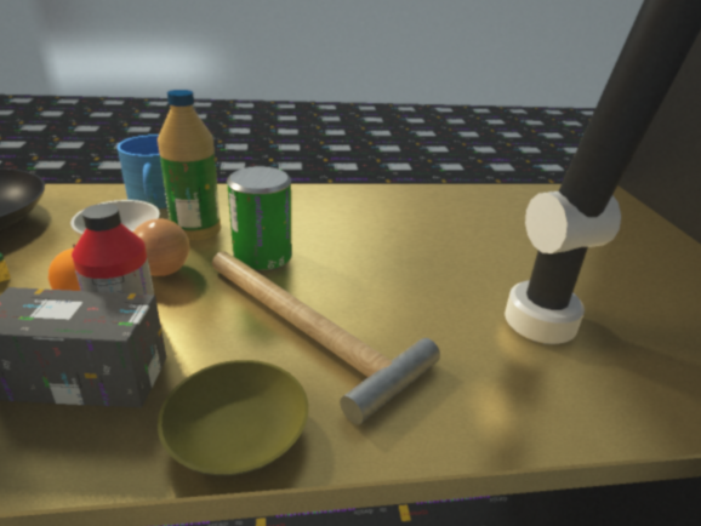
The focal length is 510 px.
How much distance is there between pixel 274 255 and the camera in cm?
61.7

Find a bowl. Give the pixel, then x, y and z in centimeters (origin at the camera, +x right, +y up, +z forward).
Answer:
(233,417), at (-9.8, -12.9, 42.9)

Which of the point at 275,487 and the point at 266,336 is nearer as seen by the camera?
the point at 275,487

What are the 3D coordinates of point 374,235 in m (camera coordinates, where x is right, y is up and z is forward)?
(0.033, 0.038, 0.721)

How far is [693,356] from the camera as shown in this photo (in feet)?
1.739

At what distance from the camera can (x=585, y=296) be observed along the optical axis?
617 millimetres

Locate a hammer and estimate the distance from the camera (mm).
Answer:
[338,343], 489 mm

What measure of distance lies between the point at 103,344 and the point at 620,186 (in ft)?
2.909

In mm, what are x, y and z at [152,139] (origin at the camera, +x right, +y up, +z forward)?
(-305, 189, 789)

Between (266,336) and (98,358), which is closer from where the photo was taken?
(98,358)

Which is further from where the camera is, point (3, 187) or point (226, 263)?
point (3, 187)

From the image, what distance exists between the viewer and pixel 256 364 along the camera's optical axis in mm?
455

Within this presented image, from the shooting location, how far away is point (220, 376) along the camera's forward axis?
450mm

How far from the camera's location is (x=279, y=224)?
0.601m

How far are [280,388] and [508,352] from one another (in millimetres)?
236

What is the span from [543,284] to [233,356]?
1.048 ft

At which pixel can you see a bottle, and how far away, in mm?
(189, 169), 632 mm

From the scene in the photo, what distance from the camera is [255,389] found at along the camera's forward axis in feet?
1.480

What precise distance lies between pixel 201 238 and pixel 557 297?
44.7cm

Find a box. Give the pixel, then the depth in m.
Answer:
[68,347], 0.404 m

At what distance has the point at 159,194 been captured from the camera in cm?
74.8
